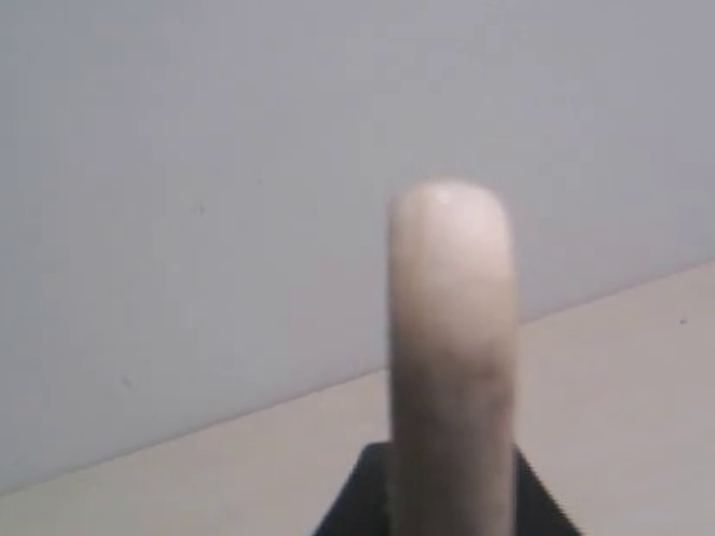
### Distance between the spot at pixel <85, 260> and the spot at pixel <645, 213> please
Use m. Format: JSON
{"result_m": 0.302}

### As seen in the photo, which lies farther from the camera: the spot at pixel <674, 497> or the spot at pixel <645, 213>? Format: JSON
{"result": "spot at pixel <645, 213>"}

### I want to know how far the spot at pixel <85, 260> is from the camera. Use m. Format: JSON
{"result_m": 0.481}

